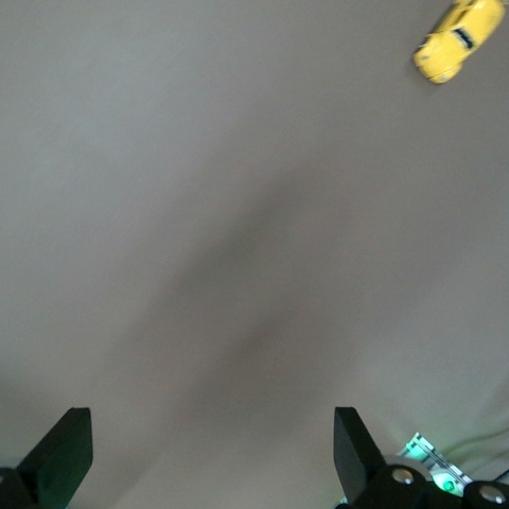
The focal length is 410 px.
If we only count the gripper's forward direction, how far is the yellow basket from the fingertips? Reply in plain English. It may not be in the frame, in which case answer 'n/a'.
n/a
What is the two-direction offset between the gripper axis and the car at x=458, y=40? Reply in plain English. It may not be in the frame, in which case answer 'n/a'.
For the TCP to aim directly at the car at x=458, y=40, the required in-plane correction is 0.235 m right and 0.263 m up.
